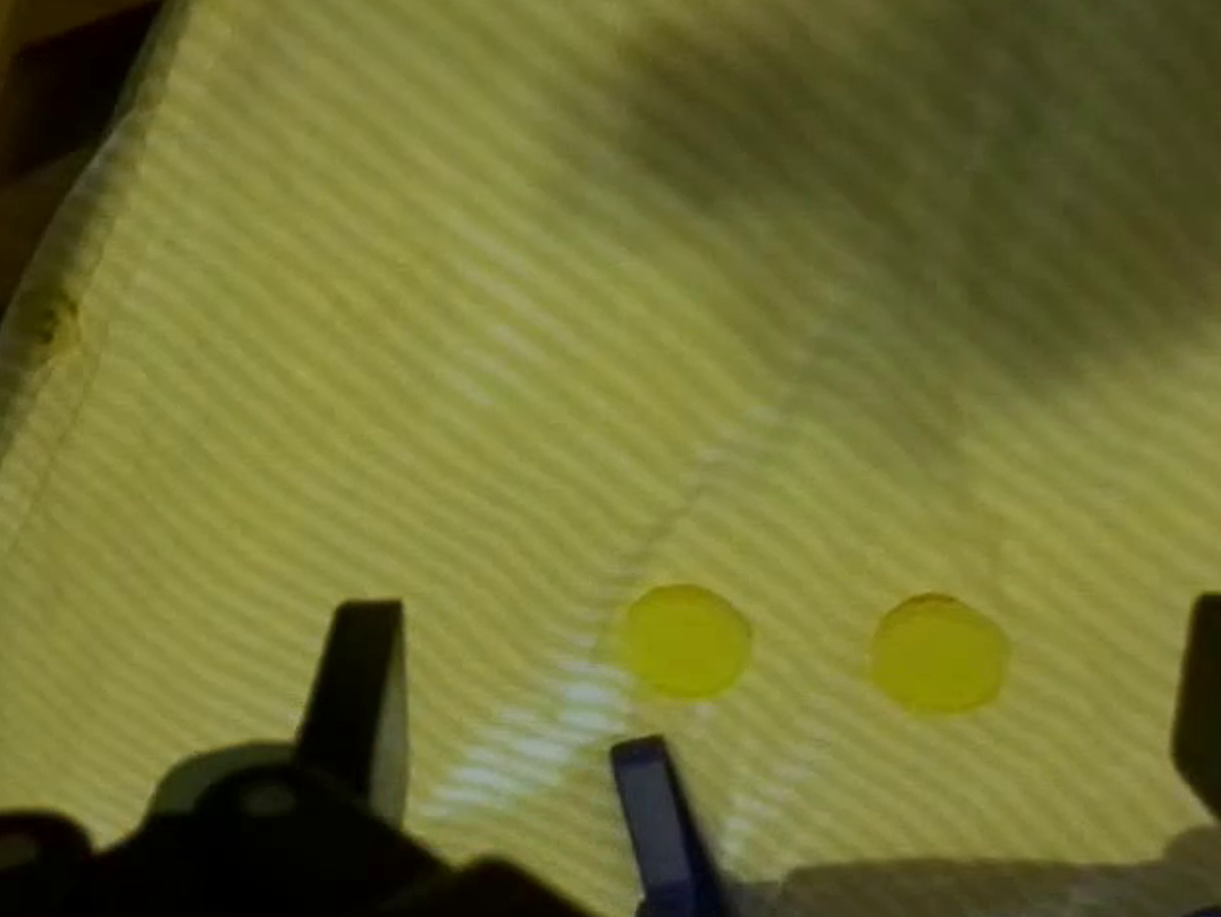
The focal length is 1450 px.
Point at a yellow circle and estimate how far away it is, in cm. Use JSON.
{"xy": [686, 643], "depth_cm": 36.7}
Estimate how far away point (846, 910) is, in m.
0.393
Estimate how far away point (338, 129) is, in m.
0.321
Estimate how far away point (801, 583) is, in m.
0.354
